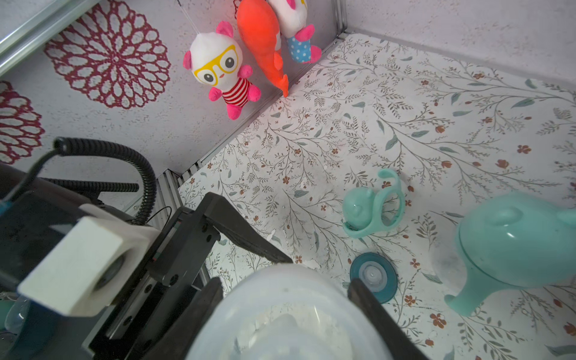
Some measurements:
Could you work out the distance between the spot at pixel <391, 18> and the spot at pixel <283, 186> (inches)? 20.7 in.
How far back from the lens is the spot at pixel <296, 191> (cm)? 44.5 cm.
